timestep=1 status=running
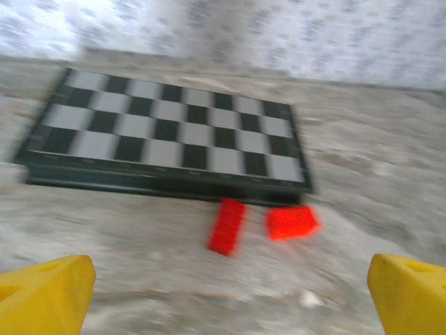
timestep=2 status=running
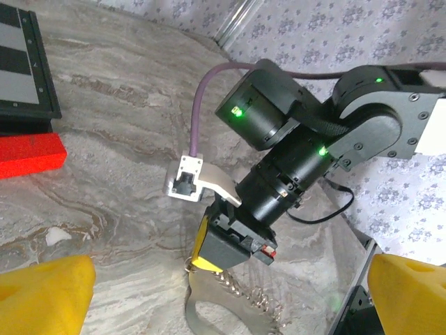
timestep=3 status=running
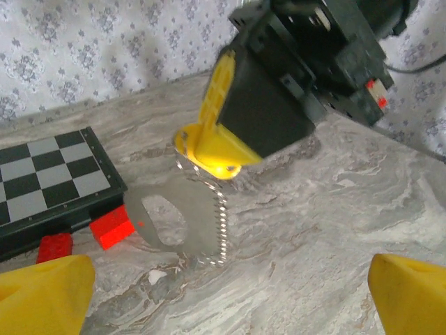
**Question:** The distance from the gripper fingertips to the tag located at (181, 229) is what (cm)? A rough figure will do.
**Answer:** It's 31 cm.

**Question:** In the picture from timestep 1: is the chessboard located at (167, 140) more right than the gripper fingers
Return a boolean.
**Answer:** False

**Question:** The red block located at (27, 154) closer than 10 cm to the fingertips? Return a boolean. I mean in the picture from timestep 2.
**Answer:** False

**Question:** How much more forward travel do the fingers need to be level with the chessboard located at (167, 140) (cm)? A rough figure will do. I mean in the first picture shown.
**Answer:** Looks like 26 cm.

